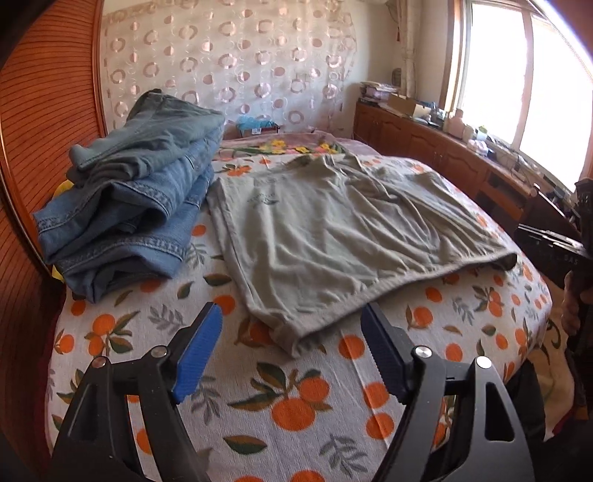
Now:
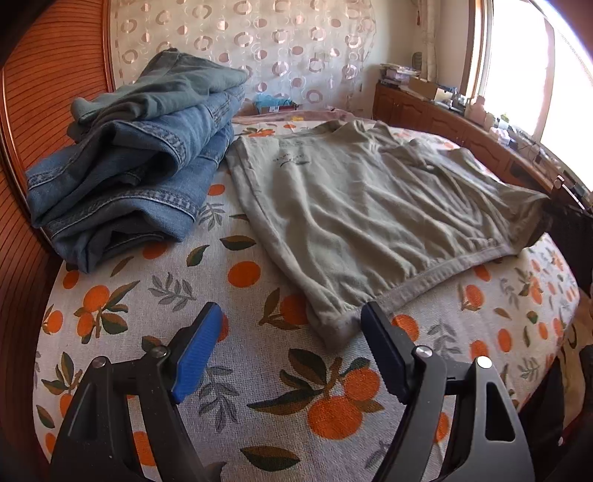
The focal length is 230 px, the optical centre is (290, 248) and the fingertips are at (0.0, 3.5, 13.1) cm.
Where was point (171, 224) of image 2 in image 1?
[163, 265]
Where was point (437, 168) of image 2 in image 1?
[401, 196]
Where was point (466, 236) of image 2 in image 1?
[419, 263]
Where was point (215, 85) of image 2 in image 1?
[195, 136]
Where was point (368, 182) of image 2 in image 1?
[329, 219]
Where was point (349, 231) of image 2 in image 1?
[308, 268]
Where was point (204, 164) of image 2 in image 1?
[187, 209]
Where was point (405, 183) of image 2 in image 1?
[365, 216]
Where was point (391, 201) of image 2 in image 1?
[348, 236]
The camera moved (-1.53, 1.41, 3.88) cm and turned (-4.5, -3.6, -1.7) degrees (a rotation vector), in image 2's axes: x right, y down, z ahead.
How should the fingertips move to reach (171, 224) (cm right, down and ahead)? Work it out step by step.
Same point in image 1: (163, 265)
Lens distortion: too large to triangulate
Depth ≈ 14.0 cm
Right of the camera ≈ -8.1 cm
Down from the camera ≈ -1.6 cm
Offset = (right, down, depth) - fingertips = (-8.1, -1.6, 14.0) - (0.0, 3.5, 13.1) = (-8.1, -5.1, 0.9) cm
Is that point where the fingertips would close? no
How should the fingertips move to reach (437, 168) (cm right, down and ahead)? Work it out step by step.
Same point in image 1: (401, 196)
Lens distortion: too large to triangulate
Depth ≈ 24.0 cm
Right of the camera ≈ 19.1 cm
Down from the camera ≈ -10.5 cm
Offset = (right, down, depth) - fingertips = (19.1, -10.5, 24.0) - (0.0, 3.5, 13.1) = (19.1, -14.0, 10.9) cm
Is that point where the fingertips would close? no
